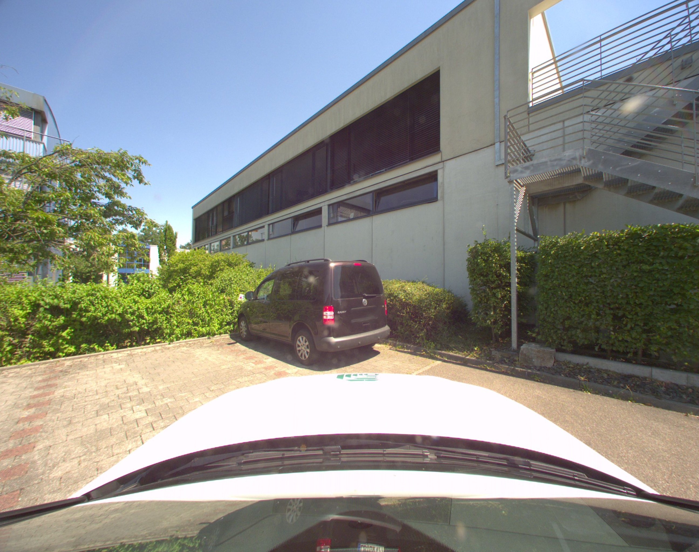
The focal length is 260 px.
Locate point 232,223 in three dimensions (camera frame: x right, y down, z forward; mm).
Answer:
(-9419, -3859, 20222)

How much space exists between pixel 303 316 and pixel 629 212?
6694mm

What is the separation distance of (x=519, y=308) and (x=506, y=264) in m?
1.12

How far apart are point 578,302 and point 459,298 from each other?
9.50 feet

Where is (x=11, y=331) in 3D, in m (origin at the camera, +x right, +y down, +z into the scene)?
(-6.28, 1.03, 4.79)

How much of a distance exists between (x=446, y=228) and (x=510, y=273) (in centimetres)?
344

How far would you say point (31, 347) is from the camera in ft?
16.8

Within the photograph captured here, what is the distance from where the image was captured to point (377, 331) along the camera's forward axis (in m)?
4.83

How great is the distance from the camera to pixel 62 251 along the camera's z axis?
7127 mm

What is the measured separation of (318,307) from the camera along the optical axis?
4392 millimetres

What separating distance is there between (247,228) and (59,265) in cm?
1167

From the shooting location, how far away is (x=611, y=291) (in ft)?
12.1

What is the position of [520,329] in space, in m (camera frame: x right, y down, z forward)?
(3.63, 1.19, 5.73)

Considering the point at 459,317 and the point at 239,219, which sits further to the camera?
the point at 239,219

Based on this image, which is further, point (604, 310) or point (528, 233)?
point (528, 233)

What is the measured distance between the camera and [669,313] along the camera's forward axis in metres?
3.32

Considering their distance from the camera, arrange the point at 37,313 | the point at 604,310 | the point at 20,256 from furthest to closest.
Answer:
the point at 20,256 → the point at 37,313 → the point at 604,310

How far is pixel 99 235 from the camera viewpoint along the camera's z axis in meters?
6.96

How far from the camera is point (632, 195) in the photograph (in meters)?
4.29

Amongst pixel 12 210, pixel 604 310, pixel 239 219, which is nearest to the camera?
pixel 604 310

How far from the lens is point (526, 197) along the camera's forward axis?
17.8 feet

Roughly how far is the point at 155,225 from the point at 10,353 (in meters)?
5.24

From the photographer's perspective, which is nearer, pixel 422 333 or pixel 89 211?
pixel 422 333
